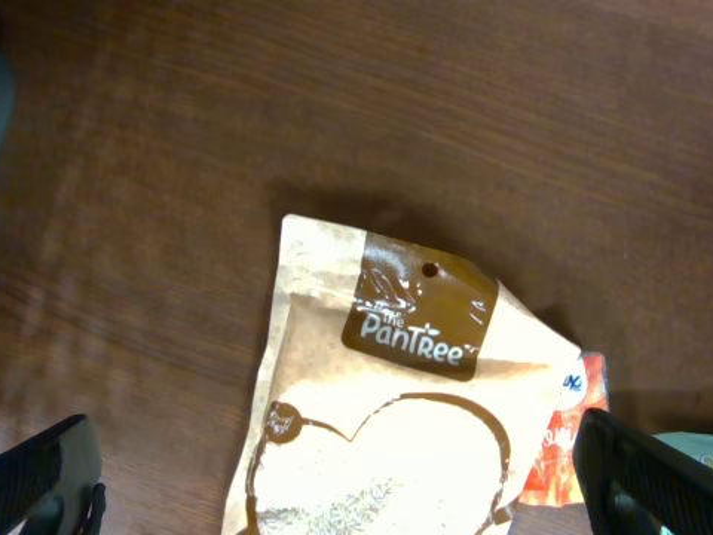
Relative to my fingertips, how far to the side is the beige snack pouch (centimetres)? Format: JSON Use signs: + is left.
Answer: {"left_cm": -3.8}
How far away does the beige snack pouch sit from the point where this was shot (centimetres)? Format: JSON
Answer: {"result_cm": 24.5}
